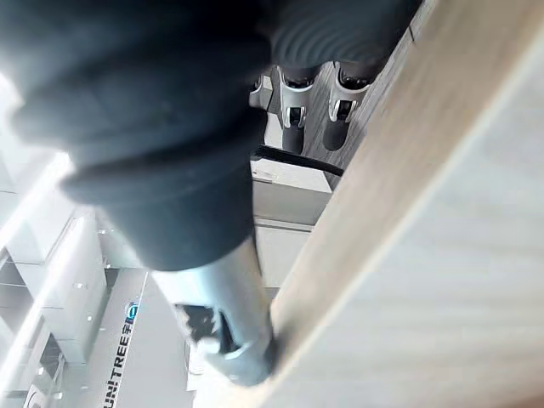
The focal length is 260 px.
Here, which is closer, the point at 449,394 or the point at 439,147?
the point at 439,147

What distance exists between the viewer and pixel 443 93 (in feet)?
0.23

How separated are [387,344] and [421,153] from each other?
3.03 inches

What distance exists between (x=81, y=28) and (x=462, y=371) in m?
0.18

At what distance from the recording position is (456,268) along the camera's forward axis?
86 mm

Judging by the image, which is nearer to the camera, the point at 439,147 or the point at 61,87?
the point at 61,87

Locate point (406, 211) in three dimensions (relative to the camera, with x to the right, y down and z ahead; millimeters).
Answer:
(41, -1, 74)

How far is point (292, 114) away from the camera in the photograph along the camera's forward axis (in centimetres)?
16.7

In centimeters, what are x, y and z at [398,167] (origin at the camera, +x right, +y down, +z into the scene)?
(4.1, -1.4, 7.9)

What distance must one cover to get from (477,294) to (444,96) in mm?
66

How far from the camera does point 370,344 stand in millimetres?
103

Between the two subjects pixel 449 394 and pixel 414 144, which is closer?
pixel 414 144

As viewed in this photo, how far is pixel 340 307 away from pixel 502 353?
0.314 feet

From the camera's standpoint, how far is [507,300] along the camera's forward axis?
0.09 meters

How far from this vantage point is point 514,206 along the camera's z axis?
71mm

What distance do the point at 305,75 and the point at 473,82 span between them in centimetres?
8.5

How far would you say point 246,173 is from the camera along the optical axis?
0.204ft

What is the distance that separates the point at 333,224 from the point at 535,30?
75 mm

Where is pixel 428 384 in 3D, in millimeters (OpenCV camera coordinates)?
(79, 81, 123)

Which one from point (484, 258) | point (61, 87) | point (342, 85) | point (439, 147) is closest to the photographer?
point (61, 87)

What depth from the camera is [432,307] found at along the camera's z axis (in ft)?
0.31

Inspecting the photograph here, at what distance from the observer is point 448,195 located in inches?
2.65

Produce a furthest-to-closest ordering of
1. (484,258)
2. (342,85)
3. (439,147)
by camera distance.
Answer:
(342,85) > (484,258) > (439,147)
